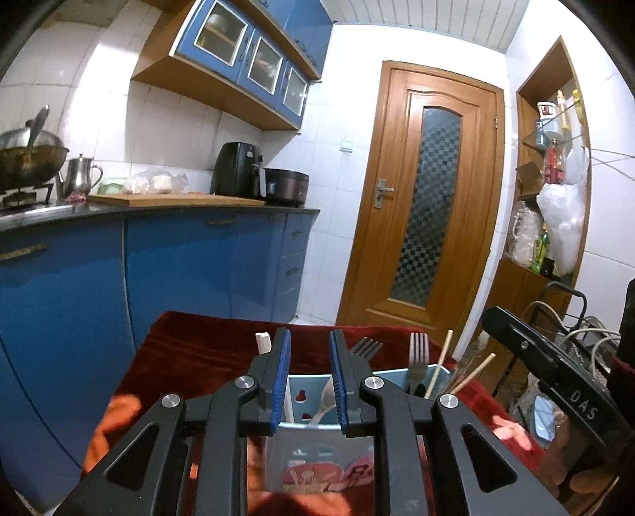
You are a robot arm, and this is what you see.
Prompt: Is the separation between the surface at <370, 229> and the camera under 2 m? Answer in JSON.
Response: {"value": true}

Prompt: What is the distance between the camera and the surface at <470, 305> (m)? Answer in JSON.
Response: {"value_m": 1.31}

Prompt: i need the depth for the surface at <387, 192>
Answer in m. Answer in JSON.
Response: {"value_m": 1.38}

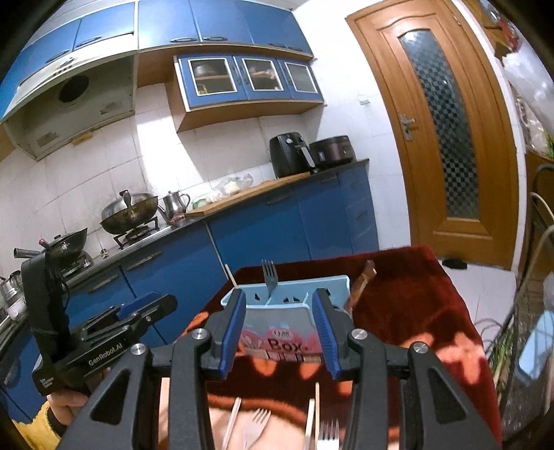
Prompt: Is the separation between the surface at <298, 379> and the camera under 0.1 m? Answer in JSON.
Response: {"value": false}

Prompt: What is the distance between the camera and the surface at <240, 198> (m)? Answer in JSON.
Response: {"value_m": 0.85}

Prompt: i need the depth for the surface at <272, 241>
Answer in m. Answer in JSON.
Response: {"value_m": 0.99}

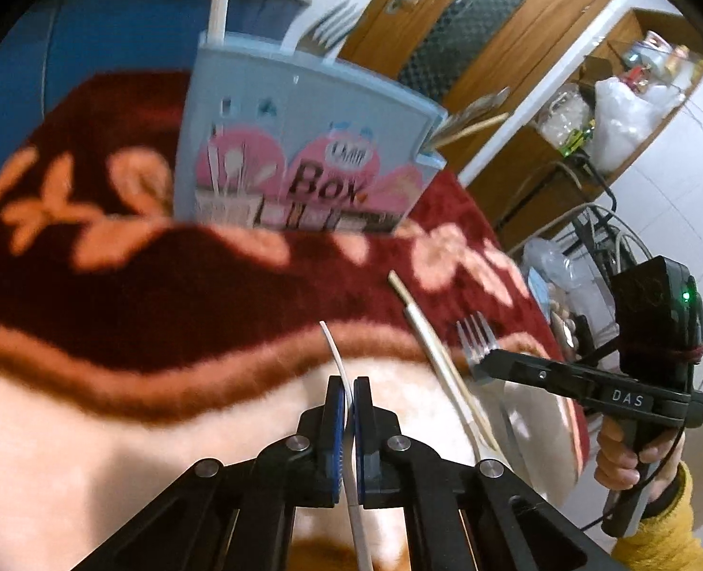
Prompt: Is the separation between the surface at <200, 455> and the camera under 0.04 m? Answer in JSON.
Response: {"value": false}

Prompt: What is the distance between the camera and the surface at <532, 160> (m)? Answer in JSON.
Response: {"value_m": 0.93}

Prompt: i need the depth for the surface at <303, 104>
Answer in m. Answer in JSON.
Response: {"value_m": 0.13}

